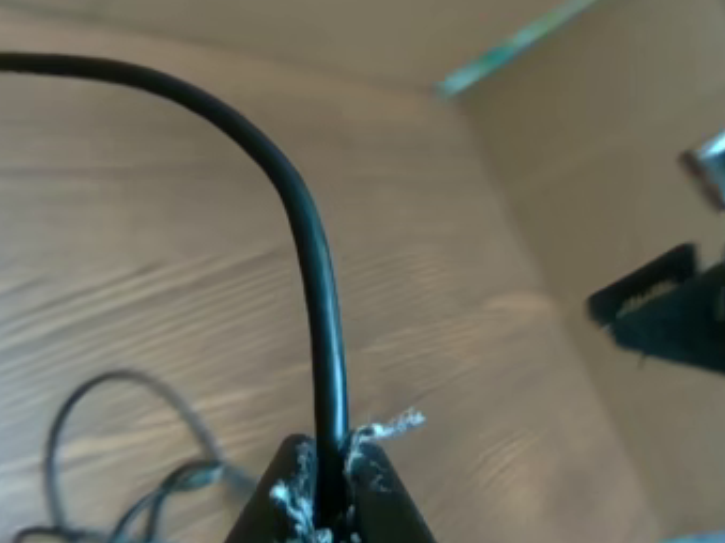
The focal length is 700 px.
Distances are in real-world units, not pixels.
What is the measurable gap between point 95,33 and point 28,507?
0.43m

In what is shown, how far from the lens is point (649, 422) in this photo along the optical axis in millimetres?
1124

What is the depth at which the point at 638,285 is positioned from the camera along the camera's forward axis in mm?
443

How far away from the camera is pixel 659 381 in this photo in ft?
3.64

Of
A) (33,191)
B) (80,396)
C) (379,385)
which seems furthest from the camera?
(379,385)

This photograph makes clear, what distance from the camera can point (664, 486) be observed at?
3.690 ft

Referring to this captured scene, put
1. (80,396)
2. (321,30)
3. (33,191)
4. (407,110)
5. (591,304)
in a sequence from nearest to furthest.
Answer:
(591,304), (80,396), (33,191), (321,30), (407,110)

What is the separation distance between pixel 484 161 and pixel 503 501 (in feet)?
1.99

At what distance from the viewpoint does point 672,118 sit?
105.0 centimetres

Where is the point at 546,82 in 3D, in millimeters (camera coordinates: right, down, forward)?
(305, -315, 1143)

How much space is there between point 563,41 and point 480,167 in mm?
245

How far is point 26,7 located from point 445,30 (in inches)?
23.26

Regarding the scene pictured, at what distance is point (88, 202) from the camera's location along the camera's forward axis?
0.56 m

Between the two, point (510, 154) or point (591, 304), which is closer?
point (591, 304)

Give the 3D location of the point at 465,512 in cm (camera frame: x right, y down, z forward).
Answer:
(10.9, 25.6, 76.1)

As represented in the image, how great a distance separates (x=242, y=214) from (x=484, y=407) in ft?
1.30

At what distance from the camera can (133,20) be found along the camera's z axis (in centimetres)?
67.5

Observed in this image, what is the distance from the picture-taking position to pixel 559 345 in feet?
3.69

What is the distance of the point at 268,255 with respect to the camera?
2.278 feet

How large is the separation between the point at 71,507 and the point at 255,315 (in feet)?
0.80

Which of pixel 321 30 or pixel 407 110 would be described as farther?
pixel 407 110

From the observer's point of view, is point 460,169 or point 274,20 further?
point 460,169

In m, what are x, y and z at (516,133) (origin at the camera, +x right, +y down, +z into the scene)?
(0.262, -0.236, 1.181)
